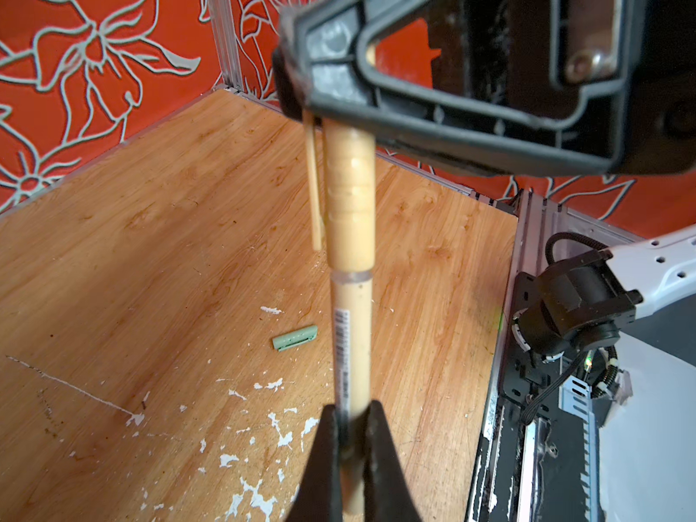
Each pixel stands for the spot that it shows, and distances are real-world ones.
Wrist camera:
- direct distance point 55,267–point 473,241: 629 millimetres
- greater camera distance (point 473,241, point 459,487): point 473,241
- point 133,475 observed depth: 294 millimetres
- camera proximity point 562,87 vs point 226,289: point 562,87
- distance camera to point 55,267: 397 millimetres
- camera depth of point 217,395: 339 millimetres
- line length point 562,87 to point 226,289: 413 millimetres
